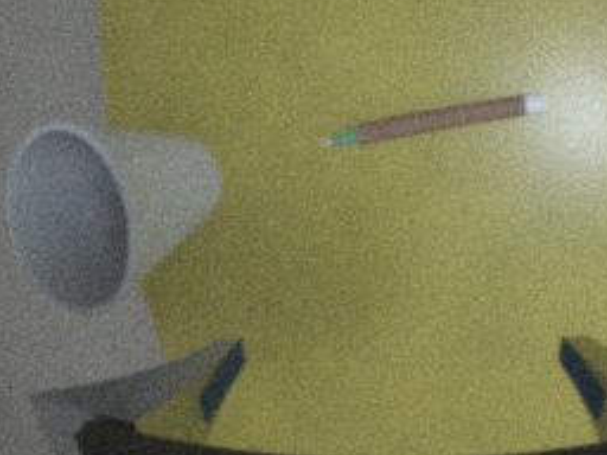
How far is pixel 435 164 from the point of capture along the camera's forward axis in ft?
0.66

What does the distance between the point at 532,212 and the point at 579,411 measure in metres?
0.14

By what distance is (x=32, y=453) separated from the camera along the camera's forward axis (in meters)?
2.03

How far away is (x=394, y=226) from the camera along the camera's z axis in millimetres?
214

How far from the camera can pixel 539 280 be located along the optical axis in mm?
202

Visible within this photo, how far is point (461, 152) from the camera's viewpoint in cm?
19.6

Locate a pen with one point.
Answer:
(442,119)

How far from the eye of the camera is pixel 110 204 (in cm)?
21.4

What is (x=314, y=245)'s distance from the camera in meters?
0.23

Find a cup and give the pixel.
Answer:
(88, 212)

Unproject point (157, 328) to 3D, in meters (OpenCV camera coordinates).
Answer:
(-0.099, 0.066, 0.269)

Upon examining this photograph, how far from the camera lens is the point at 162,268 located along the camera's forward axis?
25.6cm

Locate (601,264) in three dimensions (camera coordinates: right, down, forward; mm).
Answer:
(161, 21, 191)
